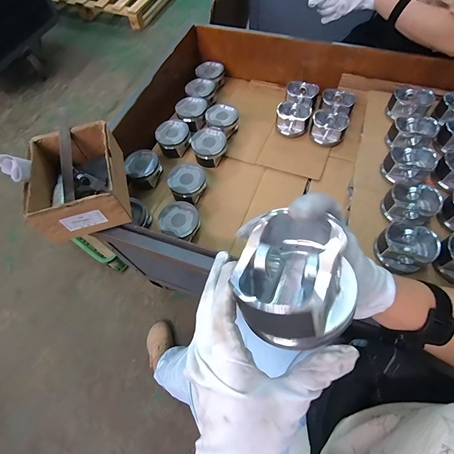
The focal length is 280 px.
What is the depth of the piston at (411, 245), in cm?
53.8
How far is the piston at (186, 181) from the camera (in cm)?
70.7
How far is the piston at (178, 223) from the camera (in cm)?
65.4
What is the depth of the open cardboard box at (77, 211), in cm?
52.9
